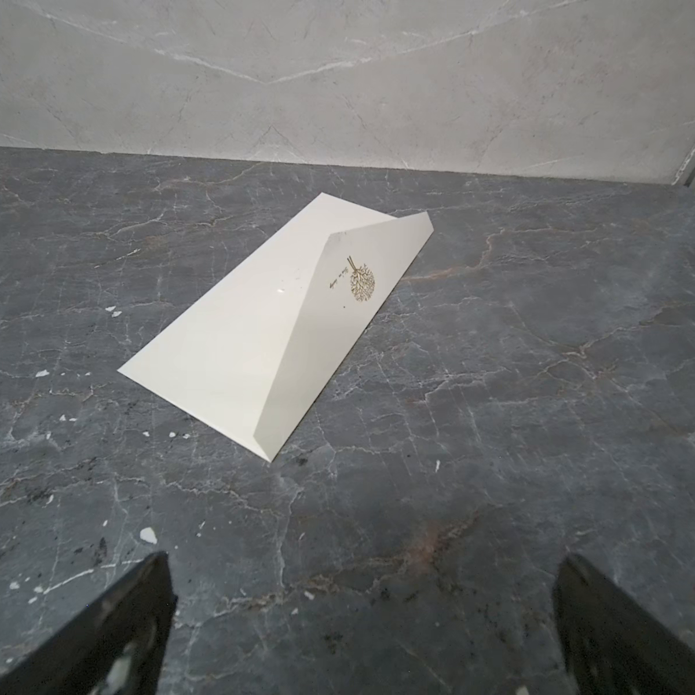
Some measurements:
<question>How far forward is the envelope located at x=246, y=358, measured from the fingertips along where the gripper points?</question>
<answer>Roughly 14.6 centimeters ahead of the tips.</answer>
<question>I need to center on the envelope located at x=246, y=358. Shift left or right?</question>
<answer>Going by the photo, left.</answer>
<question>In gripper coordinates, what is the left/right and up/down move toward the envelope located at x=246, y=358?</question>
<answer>The gripper should go 6.9 centimeters left and 2.3 centimeters down.</answer>
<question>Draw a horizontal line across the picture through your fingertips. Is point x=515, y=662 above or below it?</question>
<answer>Point x=515, y=662 appears below the fingertips in the picture.</answer>
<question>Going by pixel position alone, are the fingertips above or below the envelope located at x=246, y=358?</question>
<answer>In the photo, the fingertips are below the envelope located at x=246, y=358.</answer>
